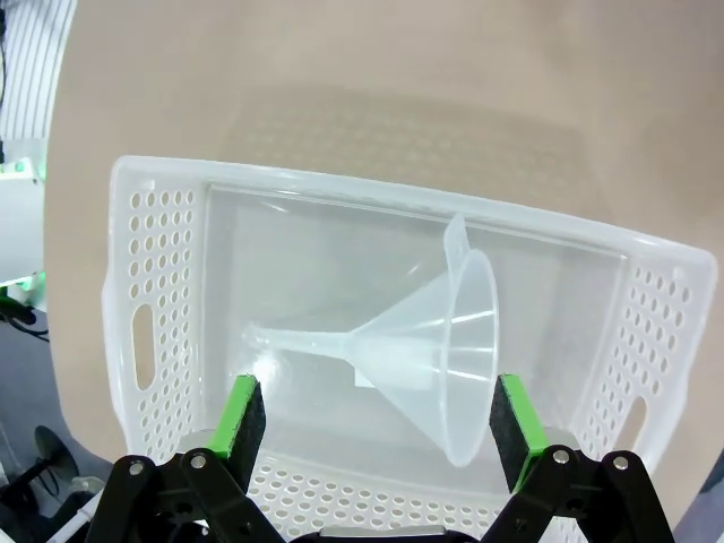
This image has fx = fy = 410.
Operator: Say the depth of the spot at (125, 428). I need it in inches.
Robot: 8.0 inches
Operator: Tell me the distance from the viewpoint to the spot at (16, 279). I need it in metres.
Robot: 0.401 metres
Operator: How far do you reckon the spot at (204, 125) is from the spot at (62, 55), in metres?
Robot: 0.176 metres
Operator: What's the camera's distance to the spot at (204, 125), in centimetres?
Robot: 23.5 centimetres
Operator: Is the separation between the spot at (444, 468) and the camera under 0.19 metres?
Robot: No
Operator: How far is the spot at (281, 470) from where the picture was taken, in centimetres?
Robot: 27.3 centimetres
